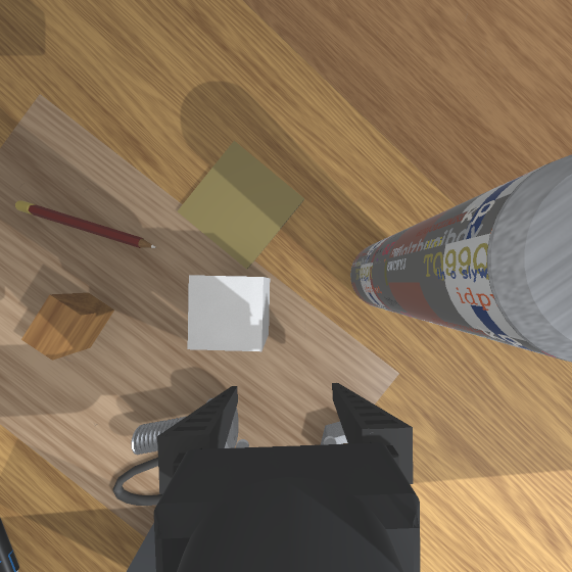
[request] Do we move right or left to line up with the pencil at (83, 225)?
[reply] left
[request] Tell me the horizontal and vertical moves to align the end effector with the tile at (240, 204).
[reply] Jog 36 mm left and 137 mm up.
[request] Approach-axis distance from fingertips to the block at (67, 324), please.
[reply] The block at (67, 324): 14 mm.
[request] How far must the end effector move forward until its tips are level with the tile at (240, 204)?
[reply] About 39 mm along the axis.
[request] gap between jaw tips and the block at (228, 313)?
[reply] About 65 mm straight-line.
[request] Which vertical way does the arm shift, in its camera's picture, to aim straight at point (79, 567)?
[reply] Nudge it down.
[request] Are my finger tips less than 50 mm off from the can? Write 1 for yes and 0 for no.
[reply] 0
